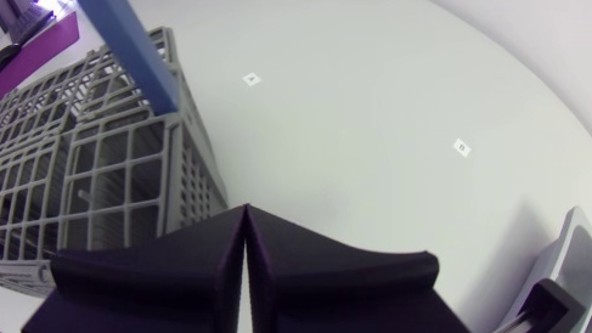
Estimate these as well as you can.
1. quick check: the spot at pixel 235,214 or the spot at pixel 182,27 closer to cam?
Should be the spot at pixel 235,214.
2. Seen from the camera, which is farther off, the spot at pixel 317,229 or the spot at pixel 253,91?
That's the spot at pixel 253,91.
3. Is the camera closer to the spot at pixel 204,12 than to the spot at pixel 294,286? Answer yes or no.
No
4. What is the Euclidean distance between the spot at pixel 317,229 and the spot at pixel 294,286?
Somewhere around 0.168 meters.
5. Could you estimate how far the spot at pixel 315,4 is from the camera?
It's 0.376 meters away.
